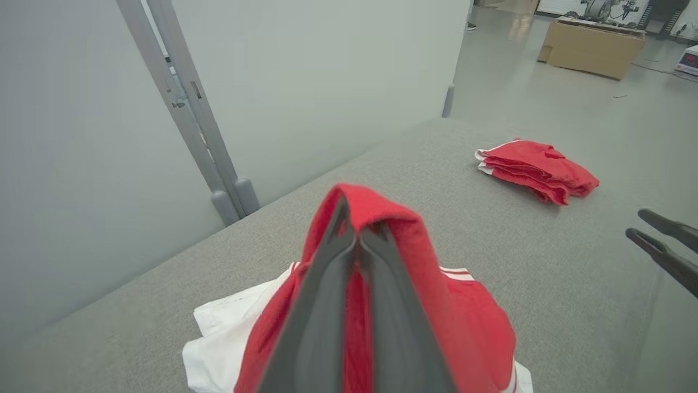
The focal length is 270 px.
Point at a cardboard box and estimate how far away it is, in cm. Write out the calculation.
Location: (591, 46)
Edge pixels: (586, 72), (596, 28)
Apparent size = √((596 − 586)² + (72 − 28)²) = 45 px
Real size ≈ 29.1 cm
Depth = focal length × real size ÷ apparent size = 270 × 29.1 ÷ 45 = 174.6 cm
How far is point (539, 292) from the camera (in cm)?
33.0
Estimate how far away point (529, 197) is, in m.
0.449
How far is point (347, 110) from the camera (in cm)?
84.1
